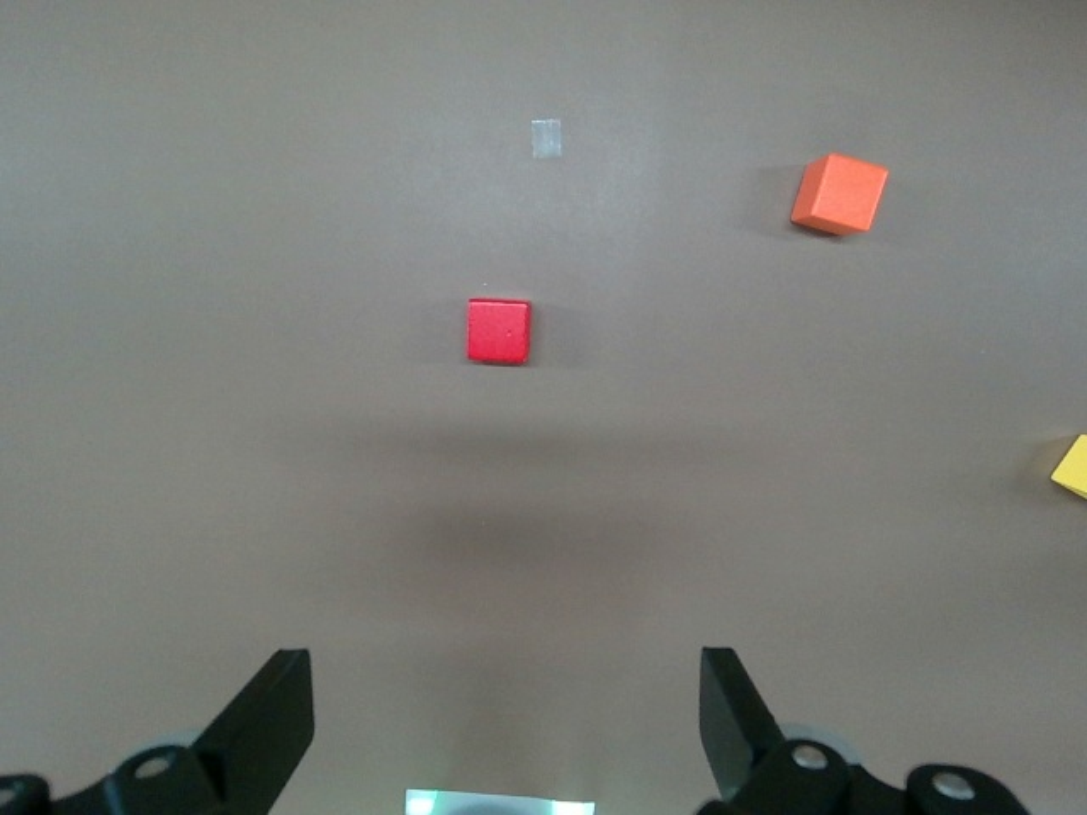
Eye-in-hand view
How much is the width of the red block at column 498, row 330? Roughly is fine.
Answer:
Approximately 5cm
